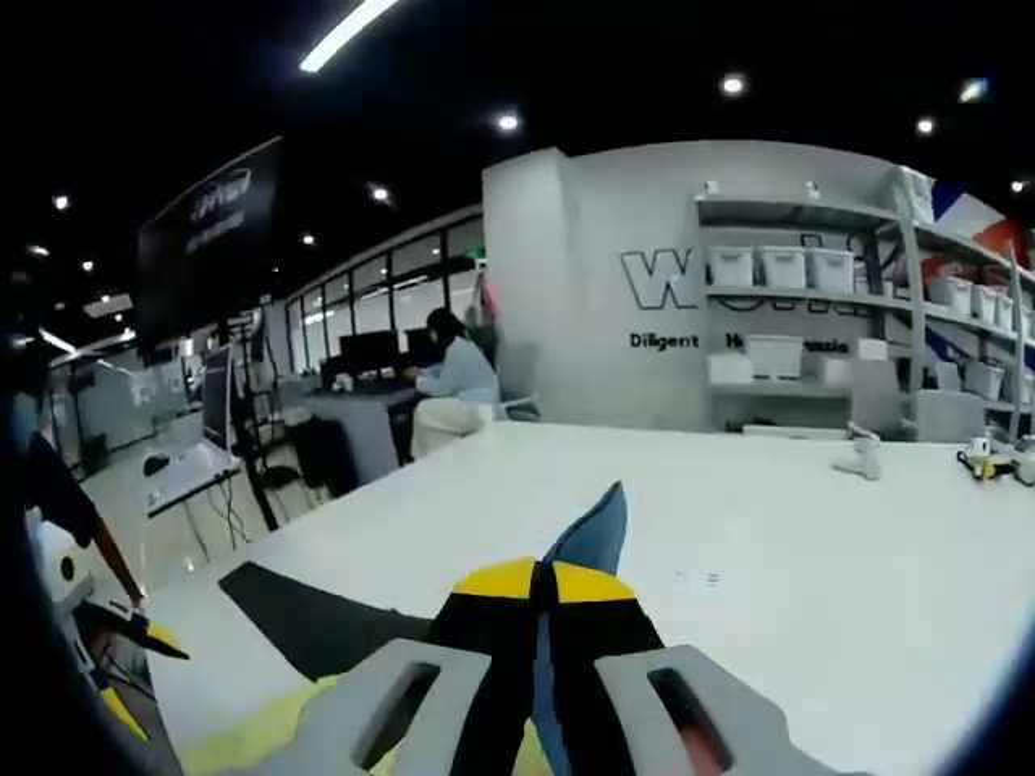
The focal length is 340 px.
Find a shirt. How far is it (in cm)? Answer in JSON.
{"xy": [464, 375], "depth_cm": 211.1}
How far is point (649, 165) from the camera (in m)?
2.073
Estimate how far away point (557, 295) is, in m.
2.443
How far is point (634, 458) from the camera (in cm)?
76.4
